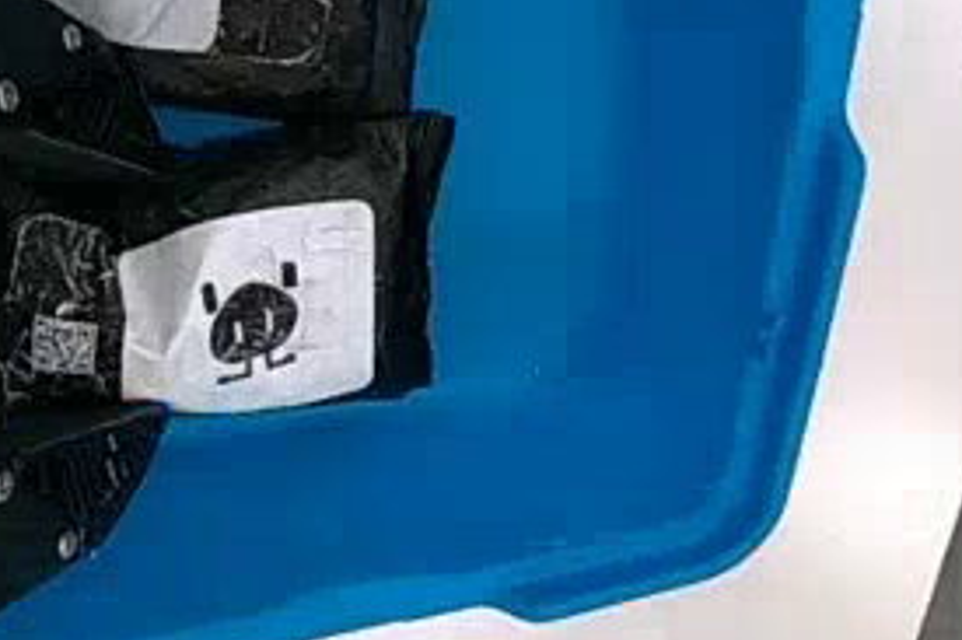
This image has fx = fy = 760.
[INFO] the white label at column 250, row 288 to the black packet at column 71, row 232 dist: 3.8cm.
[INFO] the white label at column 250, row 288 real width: 5.6cm.
